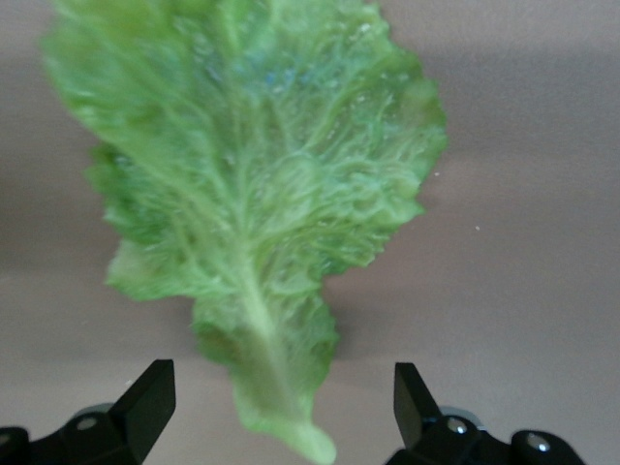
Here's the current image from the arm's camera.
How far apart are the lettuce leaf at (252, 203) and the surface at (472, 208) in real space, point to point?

8.3 cm

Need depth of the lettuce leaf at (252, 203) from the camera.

11.6 cm

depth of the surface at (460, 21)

11.2 cm

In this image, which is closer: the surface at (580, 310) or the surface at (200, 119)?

The surface at (200, 119)

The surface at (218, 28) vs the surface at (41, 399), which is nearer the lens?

The surface at (218, 28)

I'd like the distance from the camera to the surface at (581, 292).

16.1 cm

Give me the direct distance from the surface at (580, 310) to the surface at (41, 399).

26.1 cm

